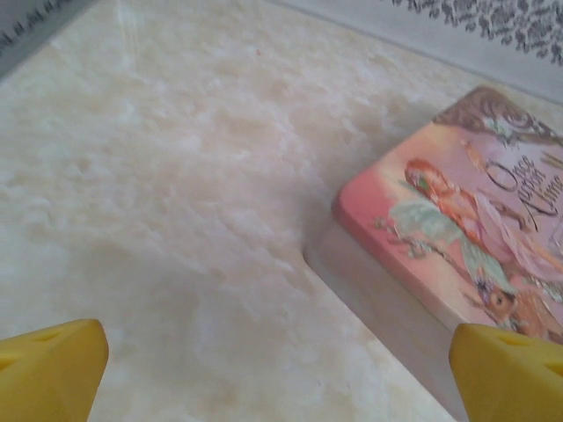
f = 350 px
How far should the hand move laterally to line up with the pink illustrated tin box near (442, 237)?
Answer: Right 10.3 cm.
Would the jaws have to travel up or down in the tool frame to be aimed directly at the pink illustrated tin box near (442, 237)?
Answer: Down.
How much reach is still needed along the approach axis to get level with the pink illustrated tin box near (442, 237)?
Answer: 11.9 cm.
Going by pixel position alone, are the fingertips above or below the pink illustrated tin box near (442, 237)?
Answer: Below.
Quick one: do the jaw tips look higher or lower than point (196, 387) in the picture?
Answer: Higher.
